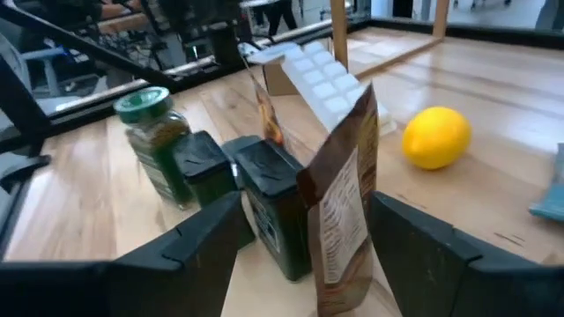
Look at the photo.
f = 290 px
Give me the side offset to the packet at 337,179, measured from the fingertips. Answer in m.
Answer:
The sideways correction needed to align the end effector with the packet at 337,179 is 0.013 m to the right.
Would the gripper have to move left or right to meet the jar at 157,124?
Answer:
To grasp the jar at 157,124, the jaws have to slide left.
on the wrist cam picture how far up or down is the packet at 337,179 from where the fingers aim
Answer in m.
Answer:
Measured in the wrist cam image, the packet at 337,179's vertical distance from the end effector's aim line is 0.007 m up.
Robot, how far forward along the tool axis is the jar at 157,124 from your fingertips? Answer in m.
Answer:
The axial distance from the jaws to the jar at 157,124 is 0.130 m.
